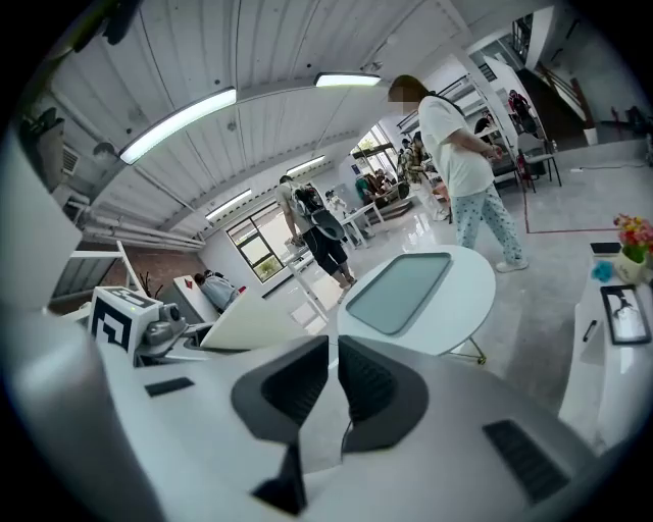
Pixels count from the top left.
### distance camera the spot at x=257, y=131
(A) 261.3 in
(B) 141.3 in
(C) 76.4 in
C

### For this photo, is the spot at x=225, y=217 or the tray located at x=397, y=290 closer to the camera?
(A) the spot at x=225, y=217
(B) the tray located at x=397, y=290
B

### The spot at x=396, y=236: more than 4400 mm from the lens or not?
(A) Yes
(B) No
B

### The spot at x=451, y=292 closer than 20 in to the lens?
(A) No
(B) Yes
B

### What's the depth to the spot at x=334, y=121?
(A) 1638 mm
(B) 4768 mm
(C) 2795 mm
C

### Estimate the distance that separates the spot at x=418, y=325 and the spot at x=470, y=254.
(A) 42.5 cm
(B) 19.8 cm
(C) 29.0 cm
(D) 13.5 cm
C

